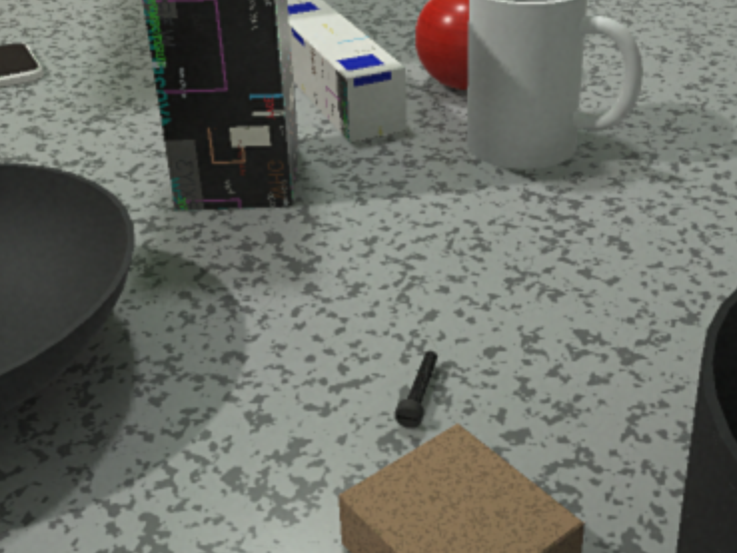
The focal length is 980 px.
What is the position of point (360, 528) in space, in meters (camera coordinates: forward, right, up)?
(0.333, -0.003, -0.083)

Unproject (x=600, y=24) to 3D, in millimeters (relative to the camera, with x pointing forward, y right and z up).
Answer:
(531, 128, 139)

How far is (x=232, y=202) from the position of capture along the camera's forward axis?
0.545 metres

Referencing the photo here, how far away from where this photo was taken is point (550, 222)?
524 millimetres

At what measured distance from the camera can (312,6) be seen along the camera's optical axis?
27.40 inches

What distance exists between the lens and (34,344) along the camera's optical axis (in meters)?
0.445

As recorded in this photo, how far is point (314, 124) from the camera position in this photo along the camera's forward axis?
0.635 meters

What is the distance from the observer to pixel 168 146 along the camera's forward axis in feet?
1.722

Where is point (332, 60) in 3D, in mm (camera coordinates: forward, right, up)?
(609, -23, 136)

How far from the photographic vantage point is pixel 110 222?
457mm

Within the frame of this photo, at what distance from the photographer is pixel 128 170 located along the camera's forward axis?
59.1 cm

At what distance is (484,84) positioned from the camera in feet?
1.828
